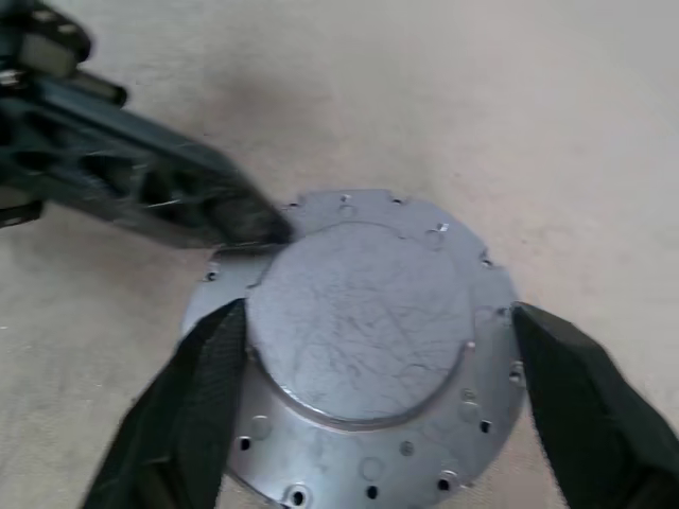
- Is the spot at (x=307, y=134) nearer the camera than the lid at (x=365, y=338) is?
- no
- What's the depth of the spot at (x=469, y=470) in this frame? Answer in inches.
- 3.3 inches
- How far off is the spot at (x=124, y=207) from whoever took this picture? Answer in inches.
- 3.8 inches
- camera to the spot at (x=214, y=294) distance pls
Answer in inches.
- 4.1 inches
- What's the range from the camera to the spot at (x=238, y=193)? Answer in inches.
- 3.8 inches
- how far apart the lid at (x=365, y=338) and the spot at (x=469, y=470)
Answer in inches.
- 1.3 inches
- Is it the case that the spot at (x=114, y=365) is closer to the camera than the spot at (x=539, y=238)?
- yes
